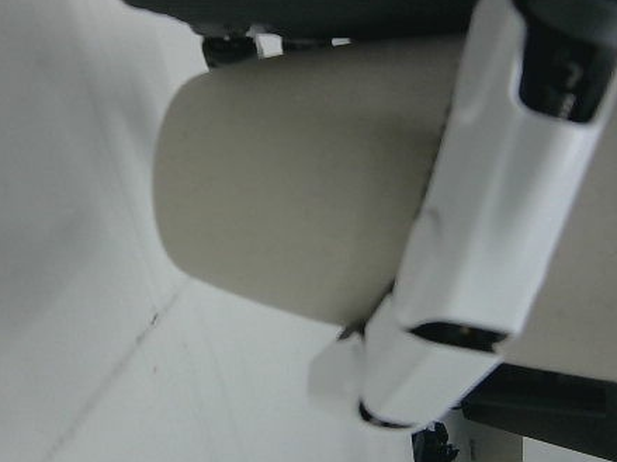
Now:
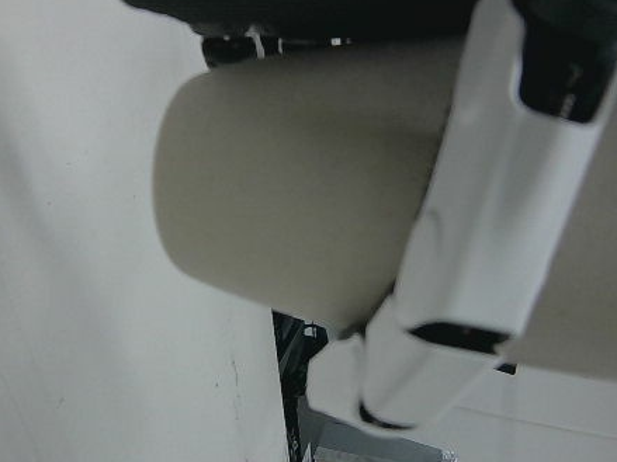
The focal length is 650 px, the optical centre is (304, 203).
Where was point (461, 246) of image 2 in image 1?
moved
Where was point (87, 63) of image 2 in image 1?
hidden
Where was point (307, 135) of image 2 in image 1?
moved
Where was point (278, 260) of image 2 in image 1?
moved
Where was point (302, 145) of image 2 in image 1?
moved
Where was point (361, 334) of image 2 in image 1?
on the gripper
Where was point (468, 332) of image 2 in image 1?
on the gripper
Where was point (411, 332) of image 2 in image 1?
on the gripper
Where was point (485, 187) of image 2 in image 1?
moved
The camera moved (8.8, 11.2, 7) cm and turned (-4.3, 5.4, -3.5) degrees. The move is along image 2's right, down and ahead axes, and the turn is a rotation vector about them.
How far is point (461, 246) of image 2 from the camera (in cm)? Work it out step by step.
In image 1: it moved, so can't triangulate
Depth by eye ≈ 7.9 cm
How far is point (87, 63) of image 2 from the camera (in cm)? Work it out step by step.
In image 1: hidden, so can't triangulate
Depth by eye ≈ 42.4 cm
